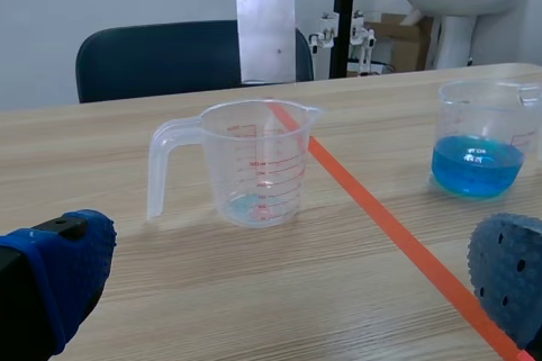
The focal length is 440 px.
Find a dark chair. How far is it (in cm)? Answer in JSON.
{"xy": [169, 62], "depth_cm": 81.9}
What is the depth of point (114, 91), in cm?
78.8
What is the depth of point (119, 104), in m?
0.68
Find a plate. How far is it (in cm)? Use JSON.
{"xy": [265, 18], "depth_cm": 33.7}
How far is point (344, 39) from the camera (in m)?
2.05
